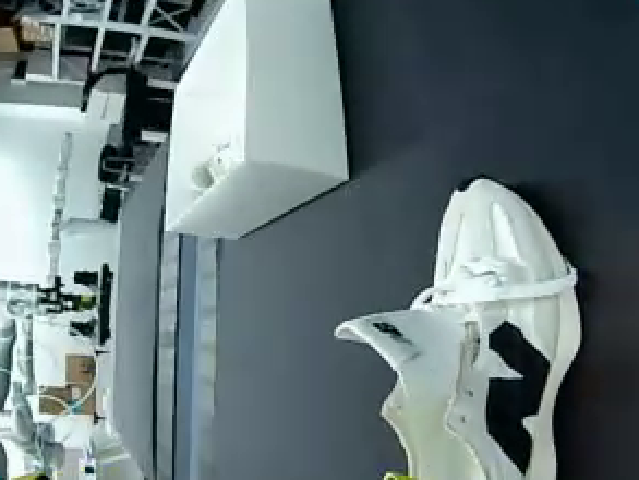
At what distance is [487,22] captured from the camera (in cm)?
39.0

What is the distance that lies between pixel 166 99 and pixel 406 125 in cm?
335.6

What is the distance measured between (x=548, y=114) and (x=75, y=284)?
3.97m

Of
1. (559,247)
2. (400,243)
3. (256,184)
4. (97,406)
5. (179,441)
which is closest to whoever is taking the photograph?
(559,247)

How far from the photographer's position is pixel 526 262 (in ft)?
0.97

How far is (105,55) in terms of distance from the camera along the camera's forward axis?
415.0 centimetres

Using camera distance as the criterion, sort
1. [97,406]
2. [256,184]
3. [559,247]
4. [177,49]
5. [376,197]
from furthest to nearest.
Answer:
[177,49] > [97,406] > [256,184] > [376,197] > [559,247]

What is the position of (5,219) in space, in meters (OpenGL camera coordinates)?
(-2.972, 0.307, -3.665)

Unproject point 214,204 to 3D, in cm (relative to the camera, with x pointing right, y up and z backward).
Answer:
(-14.9, 5.4, -65.1)

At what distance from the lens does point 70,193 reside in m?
3.81

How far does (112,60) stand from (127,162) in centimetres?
163.0

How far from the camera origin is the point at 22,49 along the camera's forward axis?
3810mm

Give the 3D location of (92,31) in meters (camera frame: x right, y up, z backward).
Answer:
(-2.092, 2.180, -3.836)

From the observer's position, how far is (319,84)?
0.58 metres

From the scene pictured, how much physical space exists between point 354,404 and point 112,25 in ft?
13.25

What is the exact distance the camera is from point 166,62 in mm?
4461

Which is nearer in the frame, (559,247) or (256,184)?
(559,247)

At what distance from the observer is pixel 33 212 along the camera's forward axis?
379.6 centimetres

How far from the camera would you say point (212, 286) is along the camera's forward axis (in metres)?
0.97

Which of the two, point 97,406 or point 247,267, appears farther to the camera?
point 97,406

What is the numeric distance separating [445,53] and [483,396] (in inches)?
13.31

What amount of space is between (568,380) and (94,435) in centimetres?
444.0

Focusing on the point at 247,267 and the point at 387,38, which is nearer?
the point at 387,38
